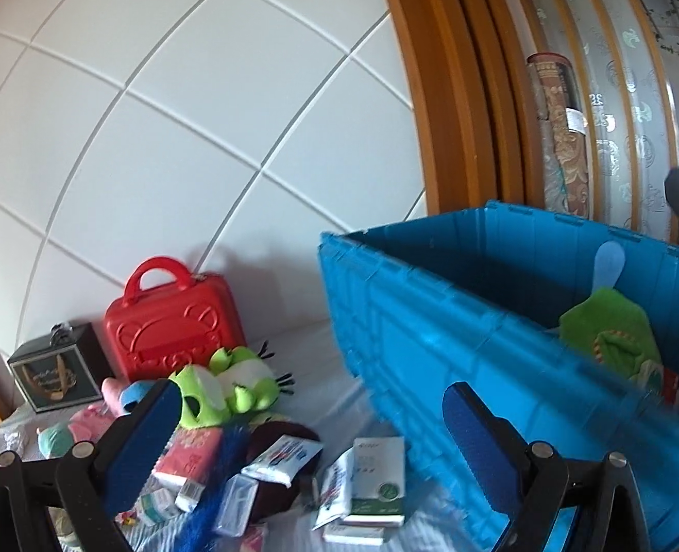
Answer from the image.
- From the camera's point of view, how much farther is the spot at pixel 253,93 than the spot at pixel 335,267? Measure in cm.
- roughly 21.6 centimeters
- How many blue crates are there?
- There is one blue crate.
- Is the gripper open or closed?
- The gripper is open.
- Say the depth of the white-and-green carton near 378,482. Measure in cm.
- roughly 35.3 centimeters
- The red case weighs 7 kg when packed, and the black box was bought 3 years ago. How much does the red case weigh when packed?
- The red case weighs 7 kg when packed.
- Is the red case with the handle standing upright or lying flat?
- The red case is standing upright.
